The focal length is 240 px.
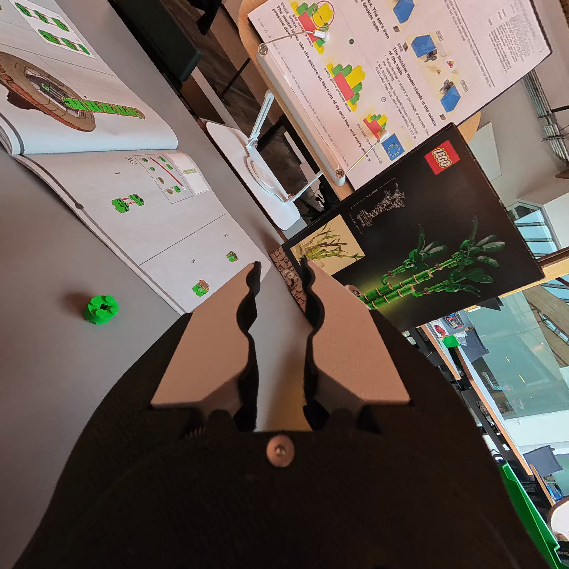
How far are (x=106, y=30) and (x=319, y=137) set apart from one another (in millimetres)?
308

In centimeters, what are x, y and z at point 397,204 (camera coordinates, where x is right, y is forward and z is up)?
(13.4, 28.3, 9.5)

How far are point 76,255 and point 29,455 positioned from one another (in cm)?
11.3

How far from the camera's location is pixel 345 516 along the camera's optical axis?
0.042 meters

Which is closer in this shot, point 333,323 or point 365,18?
point 333,323

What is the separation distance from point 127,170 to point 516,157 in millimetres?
5040

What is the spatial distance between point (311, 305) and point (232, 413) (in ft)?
0.175

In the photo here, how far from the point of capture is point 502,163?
11.508 feet

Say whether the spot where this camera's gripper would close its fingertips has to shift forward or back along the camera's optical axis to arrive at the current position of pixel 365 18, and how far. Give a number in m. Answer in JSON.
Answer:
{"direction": "forward", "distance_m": 0.170}

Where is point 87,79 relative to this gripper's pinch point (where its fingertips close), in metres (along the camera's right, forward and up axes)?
(-0.191, 0.080, 0.187)

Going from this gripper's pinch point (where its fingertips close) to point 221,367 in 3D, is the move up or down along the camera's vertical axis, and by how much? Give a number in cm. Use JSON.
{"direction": "down", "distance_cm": 3.8}

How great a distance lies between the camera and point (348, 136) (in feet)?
1.161

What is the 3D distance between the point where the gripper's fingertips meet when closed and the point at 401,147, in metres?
0.333

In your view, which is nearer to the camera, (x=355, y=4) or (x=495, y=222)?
(x=495, y=222)

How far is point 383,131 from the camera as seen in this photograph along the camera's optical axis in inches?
13.85

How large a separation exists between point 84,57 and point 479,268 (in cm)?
48.5

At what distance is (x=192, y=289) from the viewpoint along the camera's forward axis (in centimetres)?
22.1

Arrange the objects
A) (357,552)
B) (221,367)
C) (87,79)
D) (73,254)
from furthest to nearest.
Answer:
(87,79)
(73,254)
(221,367)
(357,552)

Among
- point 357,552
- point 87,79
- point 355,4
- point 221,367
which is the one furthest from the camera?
point 355,4

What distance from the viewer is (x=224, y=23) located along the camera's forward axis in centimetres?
478.0

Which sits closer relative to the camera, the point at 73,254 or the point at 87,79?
the point at 73,254

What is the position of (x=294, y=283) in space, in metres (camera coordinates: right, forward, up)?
(0.014, 0.359, 0.001)

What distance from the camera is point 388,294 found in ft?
1.028

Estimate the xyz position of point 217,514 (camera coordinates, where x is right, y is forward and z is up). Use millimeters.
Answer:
(-12, 42, -40)

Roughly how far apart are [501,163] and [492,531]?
16.517ft

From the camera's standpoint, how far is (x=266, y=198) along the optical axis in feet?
1.493

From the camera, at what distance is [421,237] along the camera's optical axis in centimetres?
28.3
